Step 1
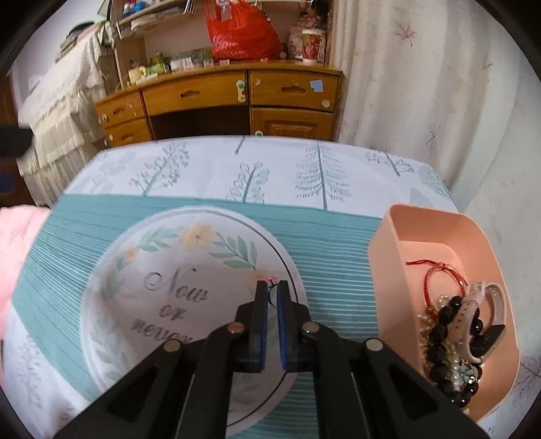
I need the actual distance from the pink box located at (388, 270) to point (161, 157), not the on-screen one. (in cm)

Roughly 31.6 centimeters.

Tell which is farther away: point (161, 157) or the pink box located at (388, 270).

I'd go with point (161, 157).

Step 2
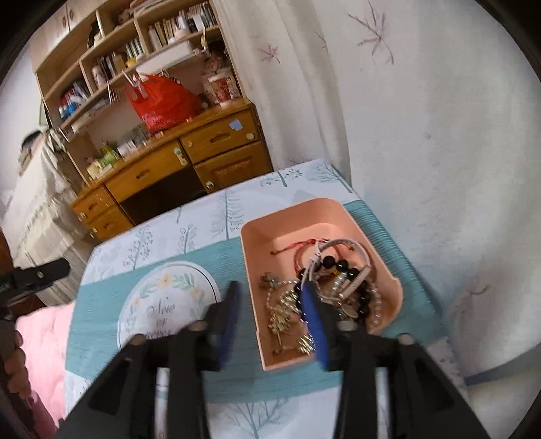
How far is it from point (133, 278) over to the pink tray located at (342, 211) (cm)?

The distance is about 36.7 centimeters.

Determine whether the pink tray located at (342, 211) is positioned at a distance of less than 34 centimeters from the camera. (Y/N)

Y

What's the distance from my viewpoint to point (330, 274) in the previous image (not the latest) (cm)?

It's about 15.4 centimeters away.

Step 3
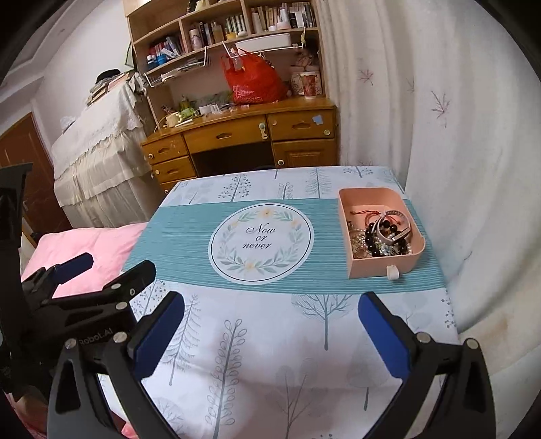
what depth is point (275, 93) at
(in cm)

Around 100.4 centimeters.

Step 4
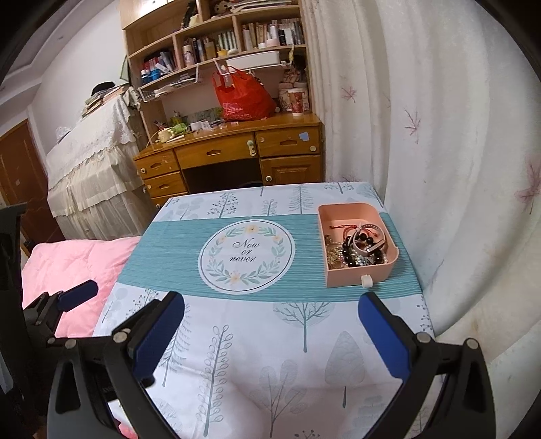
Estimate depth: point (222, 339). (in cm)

It's roughly 28.8 centimeters from the lens.

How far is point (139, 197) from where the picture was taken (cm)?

I'd estimate 127.9 centimeters.

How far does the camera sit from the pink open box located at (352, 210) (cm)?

About 43.4 centimeters.

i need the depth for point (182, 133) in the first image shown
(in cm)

It's about 91.5 centimeters away.

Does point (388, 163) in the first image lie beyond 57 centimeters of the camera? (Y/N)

N

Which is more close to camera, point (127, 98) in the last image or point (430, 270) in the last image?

Point (430, 270) in the last image, by the look of it.

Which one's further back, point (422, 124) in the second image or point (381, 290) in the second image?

Farther: point (381, 290) in the second image

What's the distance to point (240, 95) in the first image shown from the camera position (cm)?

Around 66.9 centimeters.

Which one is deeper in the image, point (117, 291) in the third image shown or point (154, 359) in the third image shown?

That's point (117, 291) in the third image shown.

